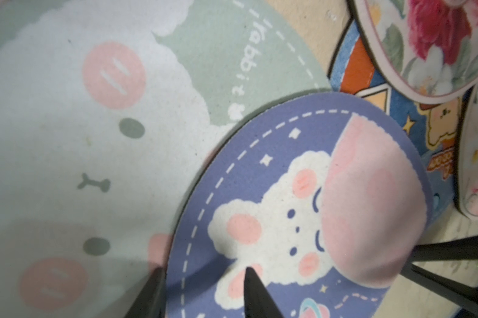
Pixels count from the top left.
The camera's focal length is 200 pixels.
**Question:** What's the vertical misalignment between the gripper heading and the purple bunny coaster seen at <290, 222>, seen in the wrist cam (inches)?
**Answer:** 0.4 inches up

**Question:** how far ahead along the gripper direction is the purple bunny coaster seen at <290, 222>
(Unit: inches)
**Answer:** 1.0 inches

**Question:** Tell me the sideways distance I'd have to cover to line up with the purple bunny coaster seen at <290, 222>. (Unit: inches)
**Answer:** 1.7 inches to the right

